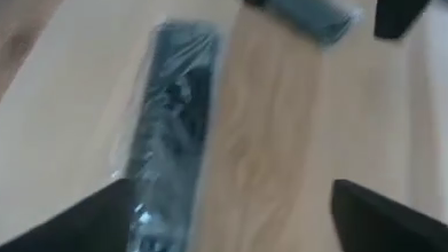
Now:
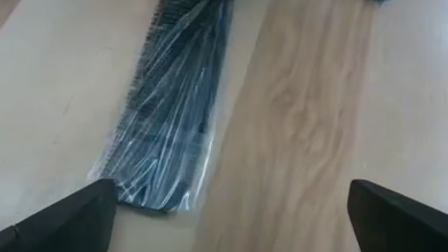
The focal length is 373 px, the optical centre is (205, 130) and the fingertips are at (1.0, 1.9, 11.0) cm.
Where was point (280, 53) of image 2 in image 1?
[234, 107]
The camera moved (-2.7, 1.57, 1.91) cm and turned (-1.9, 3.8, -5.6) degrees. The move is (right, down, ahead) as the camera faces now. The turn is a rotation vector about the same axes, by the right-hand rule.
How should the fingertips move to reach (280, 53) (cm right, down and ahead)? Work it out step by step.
In image 1: (234, 107)
Lens distortion: small
With the camera's turn undone = (234, 107) rotated by (1.9, -3.8, 5.6) degrees = (212, 96)
Disparity in x = 212 - 280 = -68 px
Pixels from centre = 212 - 205 = 7 px
Depth = (focal length * move right - pixels from centre * move ahead) / disparity = (373 * (-2.7) - 7 * 1.91) / (-68) = (-1007.1 - 13.37) / (-68) = -1020.47 / (-68) = 15.0 cm
Right of the camera = (x - centre x) * depth / focal length = (280 - 205) * 15.0 / 373 = 3.0 cm
Down from the camera = (y - centre y) * depth / focal length = (53 - 130) * 15.0 / 373 = -3.1 cm
Offset = (right, down, depth) - fingertips = (3.0, -3.1, 15.0) - (1.0, 1.9, 11.0) = (2.0, -5.0, 4.0) cm
Is that point where the fingertips would close? no
